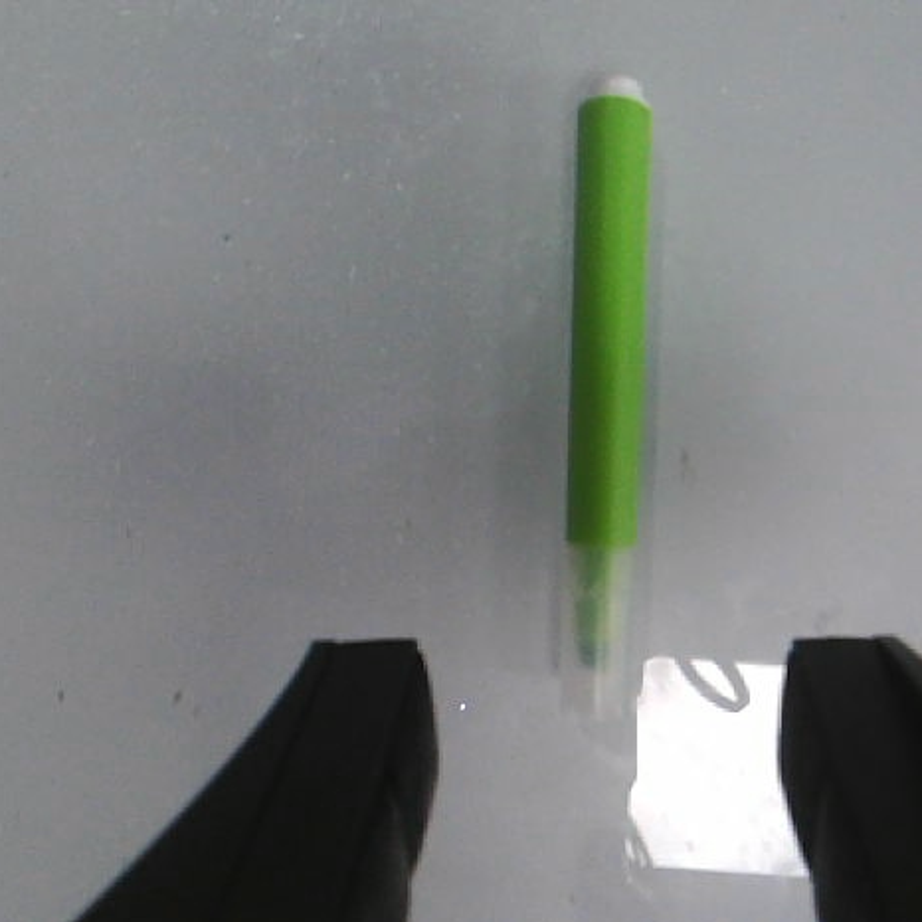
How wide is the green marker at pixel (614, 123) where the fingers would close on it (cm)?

1.6cm.

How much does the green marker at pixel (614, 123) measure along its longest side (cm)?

14.2cm.

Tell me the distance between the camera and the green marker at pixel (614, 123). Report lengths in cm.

21.1cm.

